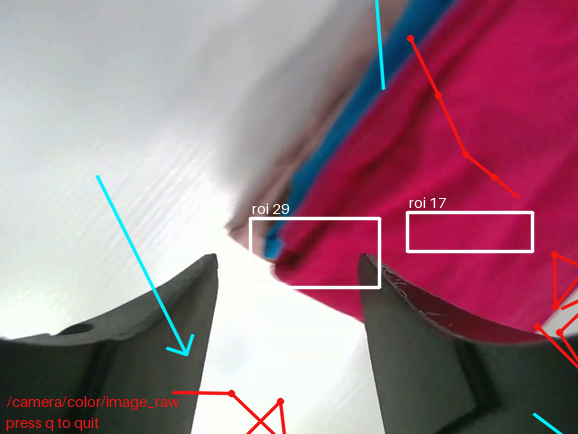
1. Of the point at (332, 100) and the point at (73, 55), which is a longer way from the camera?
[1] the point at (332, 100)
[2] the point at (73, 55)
1
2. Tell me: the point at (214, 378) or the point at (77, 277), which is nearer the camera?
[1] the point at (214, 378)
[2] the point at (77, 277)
2
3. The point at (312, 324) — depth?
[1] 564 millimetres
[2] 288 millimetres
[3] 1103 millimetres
2
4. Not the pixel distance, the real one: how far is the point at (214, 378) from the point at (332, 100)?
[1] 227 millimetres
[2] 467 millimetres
1
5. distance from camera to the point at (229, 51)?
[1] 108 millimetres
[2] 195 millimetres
2
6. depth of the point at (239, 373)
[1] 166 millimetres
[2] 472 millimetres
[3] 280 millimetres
3
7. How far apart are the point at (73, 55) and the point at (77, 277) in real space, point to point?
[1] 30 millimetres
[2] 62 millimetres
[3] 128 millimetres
3
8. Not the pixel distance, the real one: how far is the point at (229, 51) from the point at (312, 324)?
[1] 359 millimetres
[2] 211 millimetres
2
